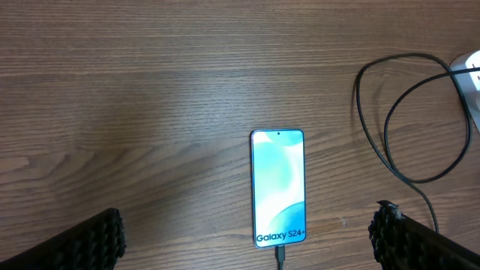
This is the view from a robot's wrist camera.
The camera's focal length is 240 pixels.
Project the fingertip-to-phone seen at (277,143) vector onto the approach axis: how long is it? Report lengths in cm. Return JSON.
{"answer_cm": 21.9}
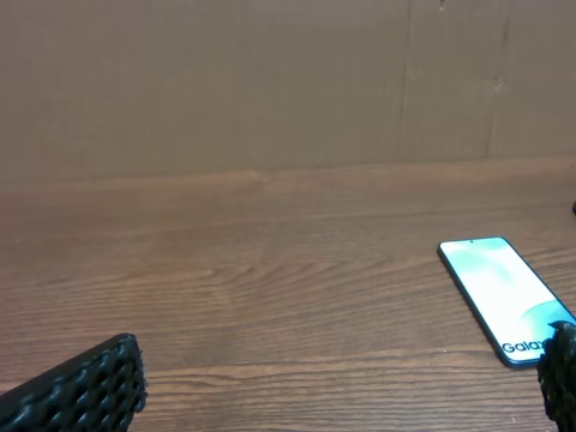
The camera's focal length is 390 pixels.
Project the fingertip-to-phone seen at (515,305) vector onto the approach axis: how long is it? Report lengths in cm. Return JSON.
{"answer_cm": 19.5}
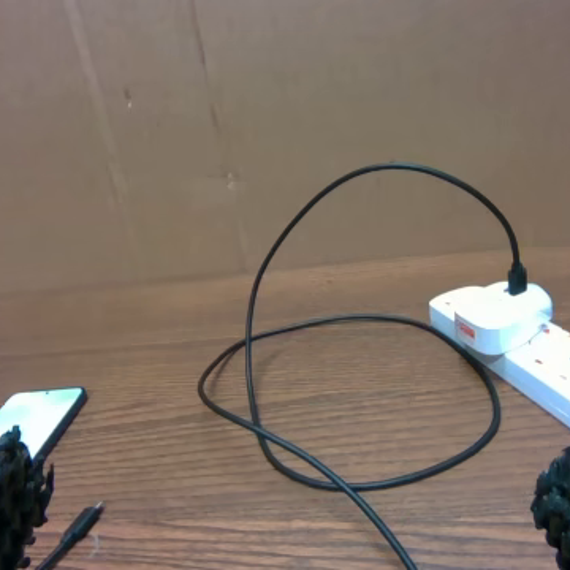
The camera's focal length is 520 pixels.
Project the fingertip-to-phone seen at (40,410) vector onto the approach axis: how long is it? Report lengths in cm. Return JSON.
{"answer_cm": 27.7}
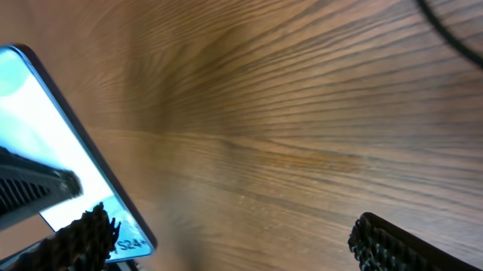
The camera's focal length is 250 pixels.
Project the fingertip-to-phone seen at (44,135) vector onto the approach axis: how long is it? Report lengths in cm. Return JSON.
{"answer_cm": 5.8}
